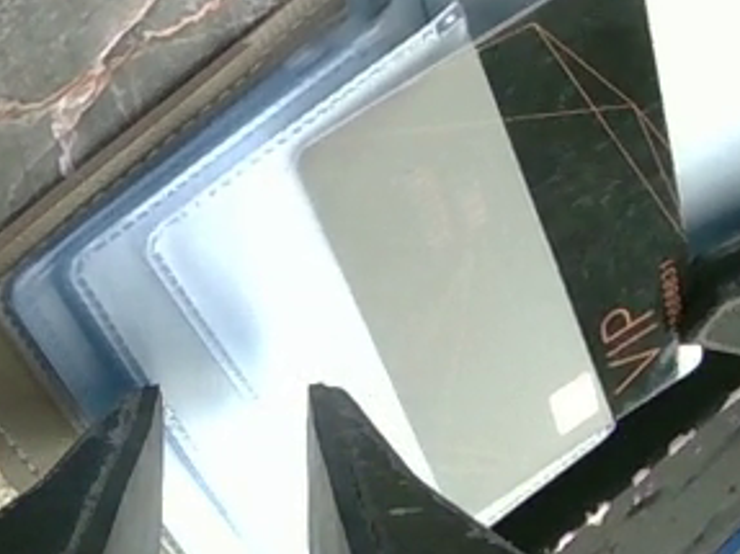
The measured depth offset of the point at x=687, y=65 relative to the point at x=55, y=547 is 81 mm.
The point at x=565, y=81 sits 159 mm from the camera.
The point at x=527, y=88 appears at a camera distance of 156 mm.
